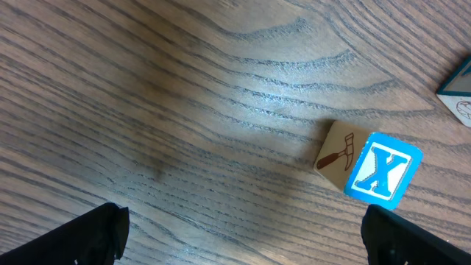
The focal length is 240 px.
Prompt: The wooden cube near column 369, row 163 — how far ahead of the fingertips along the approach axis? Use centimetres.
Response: 1.8

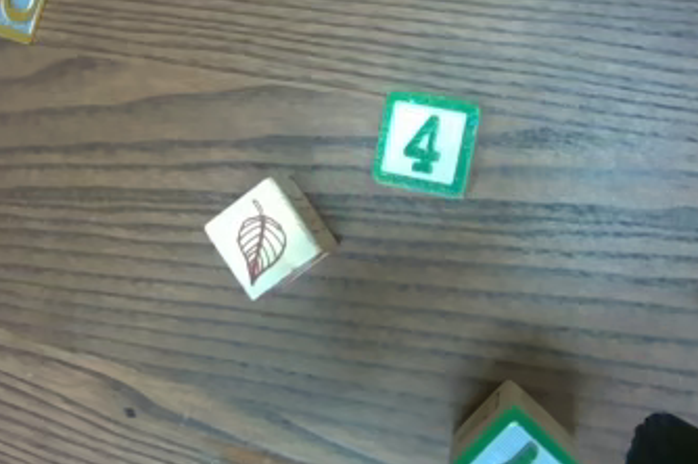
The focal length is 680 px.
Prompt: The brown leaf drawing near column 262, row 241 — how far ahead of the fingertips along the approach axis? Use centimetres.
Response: 12.5

